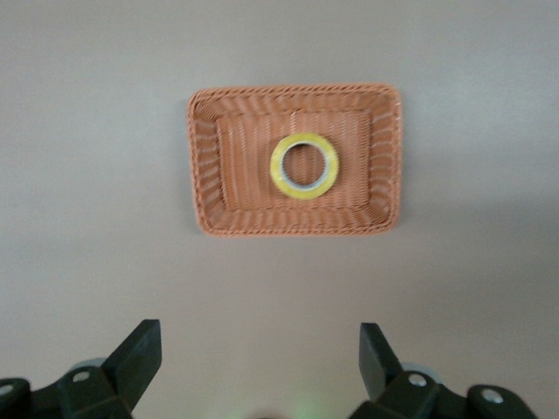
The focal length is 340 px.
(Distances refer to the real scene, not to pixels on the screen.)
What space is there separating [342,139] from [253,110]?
0.165 metres

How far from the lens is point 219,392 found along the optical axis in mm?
723

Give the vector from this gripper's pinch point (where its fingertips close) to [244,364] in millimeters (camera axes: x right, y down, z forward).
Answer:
(-70, 255, 543)

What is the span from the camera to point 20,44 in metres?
0.593

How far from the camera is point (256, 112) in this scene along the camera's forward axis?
59.3 centimetres

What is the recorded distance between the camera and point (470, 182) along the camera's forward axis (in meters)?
0.615

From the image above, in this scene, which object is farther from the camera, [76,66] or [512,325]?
[512,325]

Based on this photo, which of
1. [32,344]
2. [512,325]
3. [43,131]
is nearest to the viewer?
[43,131]

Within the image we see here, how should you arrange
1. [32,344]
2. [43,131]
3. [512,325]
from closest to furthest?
1. [43,131]
2. [512,325]
3. [32,344]

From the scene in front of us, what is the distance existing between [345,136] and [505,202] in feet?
1.058

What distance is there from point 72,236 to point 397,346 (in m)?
0.686

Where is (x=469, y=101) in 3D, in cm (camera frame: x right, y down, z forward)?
(32.7, -19.5, 58.6)

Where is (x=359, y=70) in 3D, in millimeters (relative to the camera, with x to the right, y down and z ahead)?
(133, -247, 582)

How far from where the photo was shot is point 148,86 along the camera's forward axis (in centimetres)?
60.0

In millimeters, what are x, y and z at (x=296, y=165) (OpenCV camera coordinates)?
(26, -87, 615)

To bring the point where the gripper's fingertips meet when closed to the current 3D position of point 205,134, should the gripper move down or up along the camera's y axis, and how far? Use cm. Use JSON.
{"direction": "up", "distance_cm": 19.7}

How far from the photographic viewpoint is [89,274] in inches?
26.68

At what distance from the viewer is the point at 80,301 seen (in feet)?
2.267

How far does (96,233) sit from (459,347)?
762 millimetres

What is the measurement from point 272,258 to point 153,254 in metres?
0.234

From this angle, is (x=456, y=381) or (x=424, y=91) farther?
(x=456, y=381)

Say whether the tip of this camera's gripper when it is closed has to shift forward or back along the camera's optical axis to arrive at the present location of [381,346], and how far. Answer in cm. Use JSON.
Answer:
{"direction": "back", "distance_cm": 3.7}

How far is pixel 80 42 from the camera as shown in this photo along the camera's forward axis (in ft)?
1.931

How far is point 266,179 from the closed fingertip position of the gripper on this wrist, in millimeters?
475

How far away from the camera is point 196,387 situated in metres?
0.723

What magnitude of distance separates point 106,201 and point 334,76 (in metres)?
0.484

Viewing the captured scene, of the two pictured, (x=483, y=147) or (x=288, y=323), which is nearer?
(x=483, y=147)
